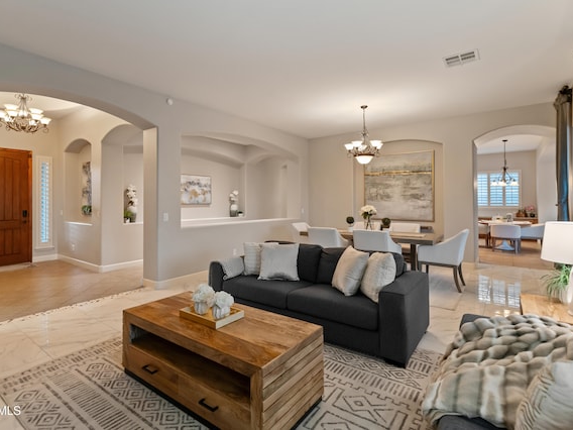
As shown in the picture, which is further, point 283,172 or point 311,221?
point 283,172

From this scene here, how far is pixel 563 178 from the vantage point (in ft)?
16.2

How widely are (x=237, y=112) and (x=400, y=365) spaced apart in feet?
15.6

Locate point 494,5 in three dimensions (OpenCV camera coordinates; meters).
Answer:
(1.73, -1.74, 2.75)

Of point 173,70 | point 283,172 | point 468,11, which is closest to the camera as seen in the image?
point 468,11

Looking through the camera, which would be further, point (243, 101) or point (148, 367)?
point (243, 101)

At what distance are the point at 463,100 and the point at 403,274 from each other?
3695 millimetres

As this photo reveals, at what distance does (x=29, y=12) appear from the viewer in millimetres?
2632

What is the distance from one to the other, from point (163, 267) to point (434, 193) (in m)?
5.43

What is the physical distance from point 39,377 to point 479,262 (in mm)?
7245

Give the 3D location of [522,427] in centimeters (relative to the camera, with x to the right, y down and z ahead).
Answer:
(78, 70, 109)

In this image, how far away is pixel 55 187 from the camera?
697cm

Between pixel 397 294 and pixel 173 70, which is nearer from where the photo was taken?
pixel 397 294

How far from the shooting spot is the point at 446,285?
5.01m

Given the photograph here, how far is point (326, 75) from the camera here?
13.4 ft

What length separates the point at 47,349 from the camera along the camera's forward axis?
2735mm

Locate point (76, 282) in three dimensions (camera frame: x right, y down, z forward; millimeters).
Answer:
(-3444, 1098, 5075)

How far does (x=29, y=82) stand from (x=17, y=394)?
3.03 metres

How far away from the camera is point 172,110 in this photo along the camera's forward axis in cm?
482

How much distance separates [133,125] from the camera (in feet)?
16.8

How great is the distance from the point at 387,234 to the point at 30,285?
549 cm

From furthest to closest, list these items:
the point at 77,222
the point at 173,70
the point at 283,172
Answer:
the point at 283,172 → the point at 77,222 → the point at 173,70

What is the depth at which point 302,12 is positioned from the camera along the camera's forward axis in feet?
9.02
